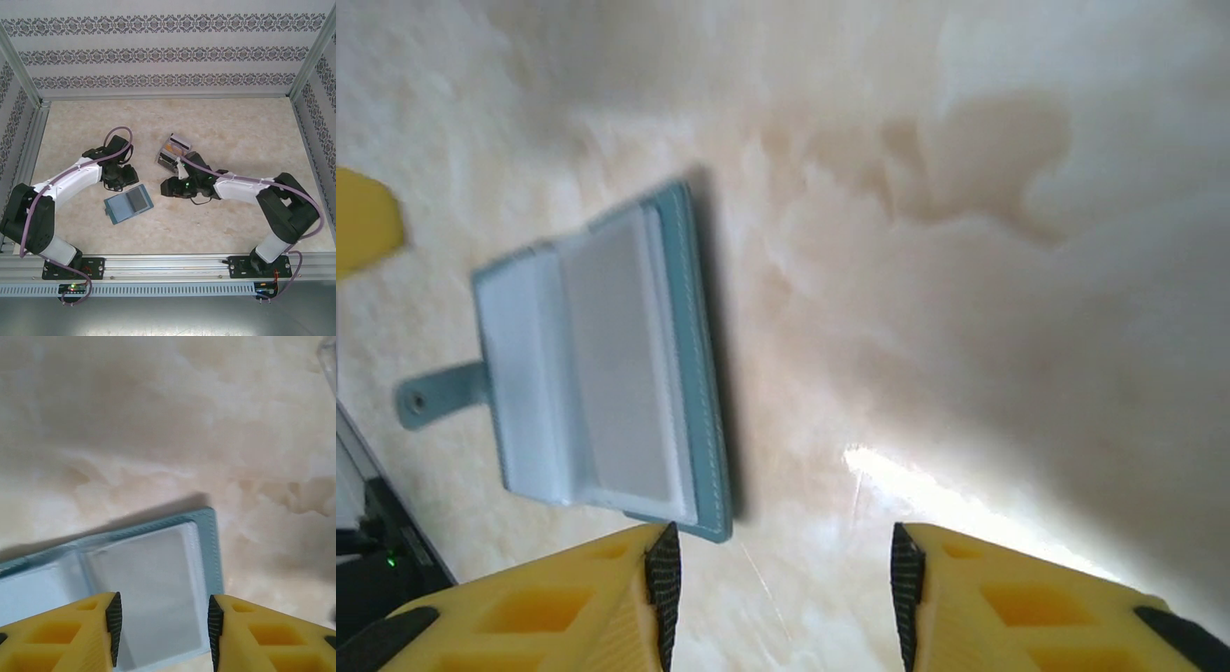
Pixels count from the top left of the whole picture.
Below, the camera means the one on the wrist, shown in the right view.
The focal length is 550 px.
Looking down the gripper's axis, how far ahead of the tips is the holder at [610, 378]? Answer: 9.3cm.
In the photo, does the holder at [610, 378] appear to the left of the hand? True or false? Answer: True.
